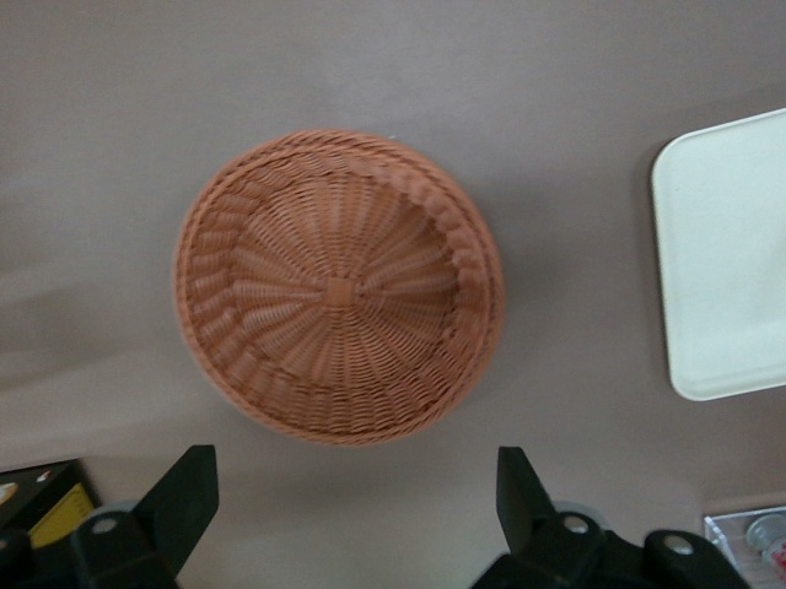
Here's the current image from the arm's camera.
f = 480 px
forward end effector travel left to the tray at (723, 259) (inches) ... 11.4
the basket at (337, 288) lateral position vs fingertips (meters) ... 0.043 to the left
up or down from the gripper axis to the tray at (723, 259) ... up
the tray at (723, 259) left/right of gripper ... right
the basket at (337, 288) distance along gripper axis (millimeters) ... 303
